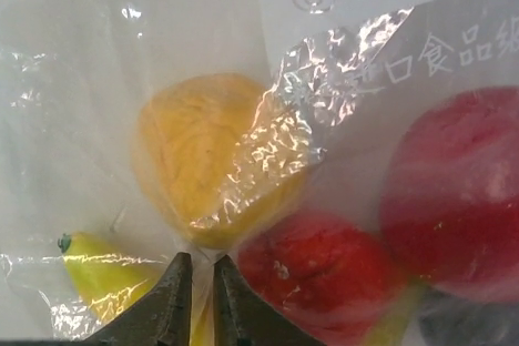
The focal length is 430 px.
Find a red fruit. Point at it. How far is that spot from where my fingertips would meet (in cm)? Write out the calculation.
Where the fingertips would meet: pixel (200, 261), depth: about 14.9 cm
Red fruit: pixel (470, 199), depth: about 14.2 cm
Forward = object depth - fingertip depth = 14.2 - 14.9 = -0.7 cm
Right of the fingertips: about 8.9 cm
Down from the fingertips: about -2.1 cm
Distance = sqrt(forward^2 + right^2 + down^2) = sqrt((-0.7)^2 + 8.9^2 + (-2.1)^2) = 9.2 cm
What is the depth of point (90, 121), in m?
0.159
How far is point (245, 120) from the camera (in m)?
0.150
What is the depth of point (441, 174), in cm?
14.7
